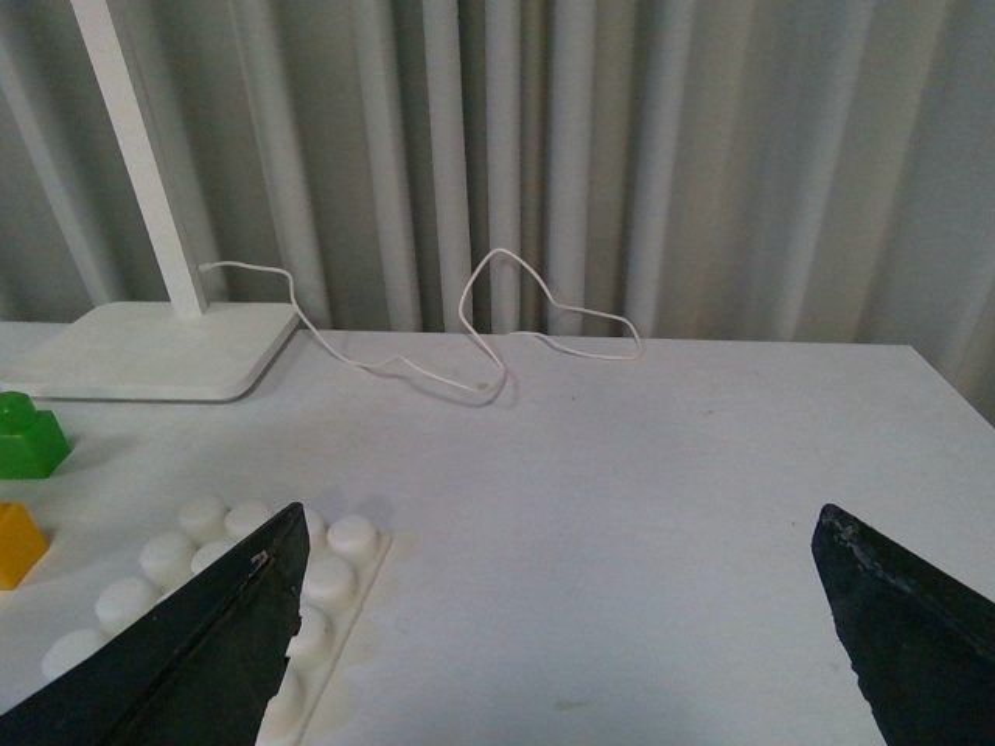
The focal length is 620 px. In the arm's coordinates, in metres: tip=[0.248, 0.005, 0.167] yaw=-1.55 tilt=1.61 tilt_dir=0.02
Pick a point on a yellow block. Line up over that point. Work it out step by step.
Yellow block: pixel (22, 543)
Where the gripper would land: below the image
Error right in the image ≈ -0.286 m
Error up in the image ≈ 0.187 m
Image right, in the arm's axes = (cos(yaw), sin(yaw)) = (cos(-1.55), sin(-1.55)) = (0.021, -1.000)
Image up, in the arm's axes = (-sin(yaw), cos(yaw)) = (1.000, 0.021)
Move = error right * image right + error up * image up = -0.286 * (0.021, -1.000) + 0.187 * (1.000, 0.021) = (0.181, 0.290) m
New position = tip + move = (0.248, 0.005) + (0.181, 0.290) = (0.429, 0.295) m
Length of the move = sqrt(0.181^2 + 0.290^2) = 0.342 m
Lined up to begin with (within 0.02 m)? 0.342 >= 0.02, so no
